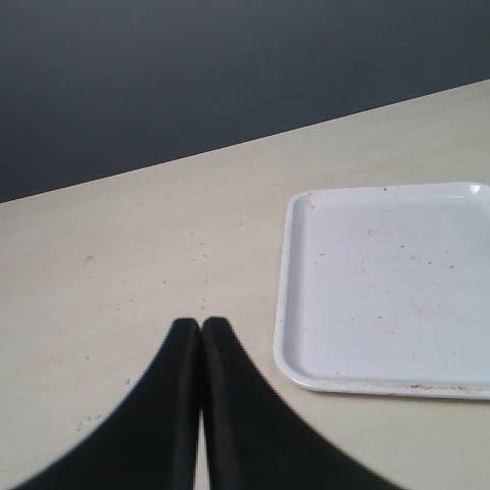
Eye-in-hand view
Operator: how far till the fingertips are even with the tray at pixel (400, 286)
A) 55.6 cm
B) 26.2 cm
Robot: B) 26.2 cm
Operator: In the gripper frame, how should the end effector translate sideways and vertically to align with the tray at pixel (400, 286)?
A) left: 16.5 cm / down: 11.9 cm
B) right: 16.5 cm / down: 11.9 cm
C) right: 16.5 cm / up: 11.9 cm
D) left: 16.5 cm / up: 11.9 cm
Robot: B) right: 16.5 cm / down: 11.9 cm
